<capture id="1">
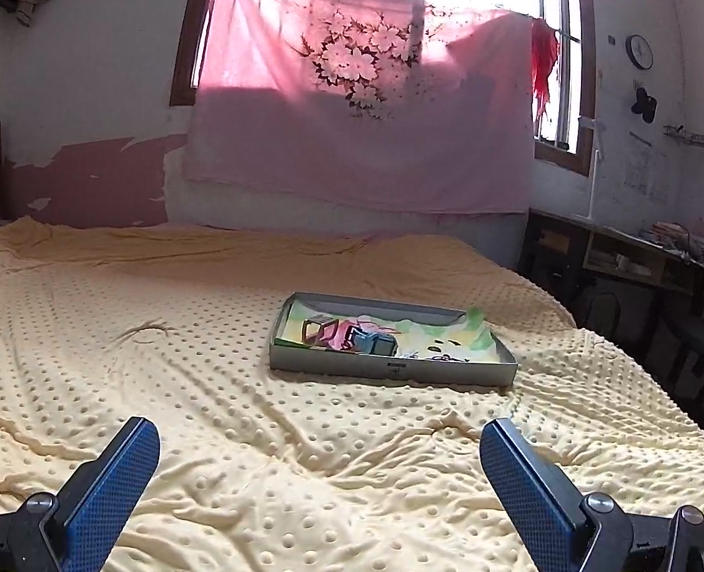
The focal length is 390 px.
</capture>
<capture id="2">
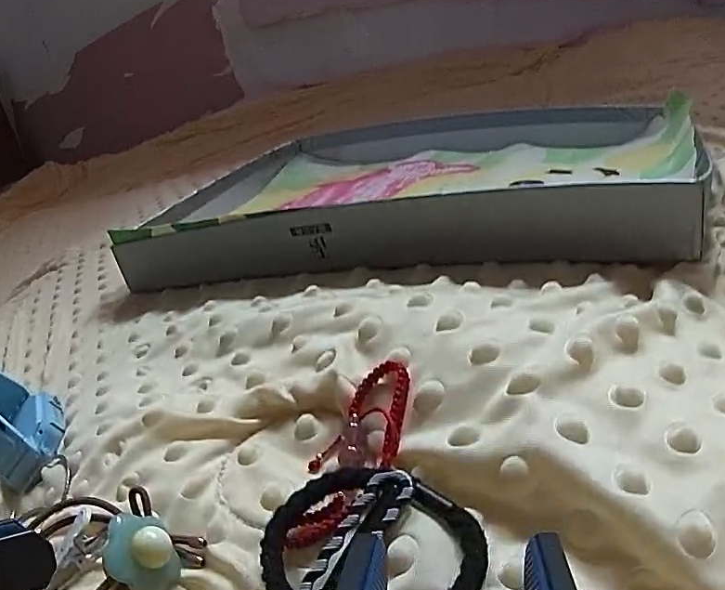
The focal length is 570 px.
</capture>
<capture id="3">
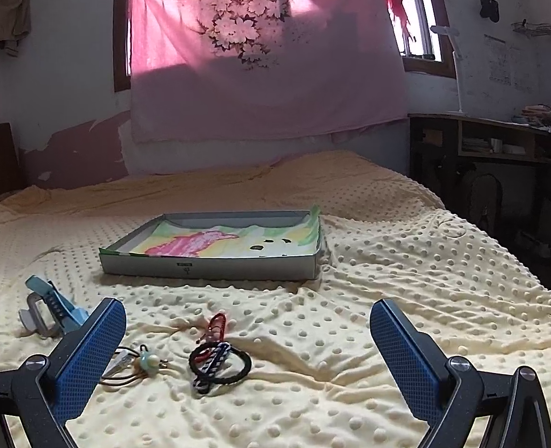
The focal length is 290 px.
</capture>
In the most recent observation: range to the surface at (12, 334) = 22.6cm
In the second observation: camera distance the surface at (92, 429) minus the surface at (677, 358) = 5.9cm
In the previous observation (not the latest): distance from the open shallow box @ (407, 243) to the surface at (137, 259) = 18.5cm
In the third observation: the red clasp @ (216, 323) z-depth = 29.1cm
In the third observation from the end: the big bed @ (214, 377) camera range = 43.6cm
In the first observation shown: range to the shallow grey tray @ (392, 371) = 48.8cm
